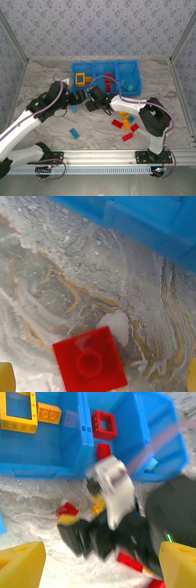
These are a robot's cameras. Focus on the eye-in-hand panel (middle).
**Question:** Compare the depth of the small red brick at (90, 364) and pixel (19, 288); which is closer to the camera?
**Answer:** The small red brick at (90, 364), it seems.

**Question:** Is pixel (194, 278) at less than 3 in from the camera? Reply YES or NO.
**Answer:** NO

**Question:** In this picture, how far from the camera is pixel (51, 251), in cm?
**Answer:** Roughly 15.8 cm.

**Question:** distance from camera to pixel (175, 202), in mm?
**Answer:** Its depth is about 97 mm.

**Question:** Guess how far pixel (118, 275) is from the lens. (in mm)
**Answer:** Close to 155 mm.

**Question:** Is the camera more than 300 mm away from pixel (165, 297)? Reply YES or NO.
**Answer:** NO

